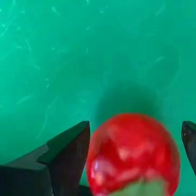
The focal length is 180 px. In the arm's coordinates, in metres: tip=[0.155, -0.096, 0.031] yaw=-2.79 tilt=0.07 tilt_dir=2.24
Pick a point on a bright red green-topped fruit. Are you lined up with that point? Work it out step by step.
Bright red green-topped fruit: pixel (131, 155)
Spot straight below the gripper: (135, 112)
Gap right in the picture ≈ -0.004 m
Gap up in the picture ≈ -0.017 m
Picture right, in the arm's axes = (cos(yaw), sin(yaw)) = (cos(-2.79), sin(-2.79)) = (-0.939, -0.344)
Picture up, in the arm's axes = (-sin(yaw), cos(yaw)) = (0.344, -0.939)
Move = gap right × picture right + gap up × picture up = -0.004 × (-0.939, -0.344) + (-0.017) × (0.344, -0.939) = (-0.002, 0.017) m
New position = tip + move = (0.155, -0.096) + (-0.002, 0.017) = (0.153, -0.079) m
Length of the move = √((-0.002)² + 0.017²) = 0.017 m
Lined up (within 0.02 m)? 0.017 < 0.02, so yes
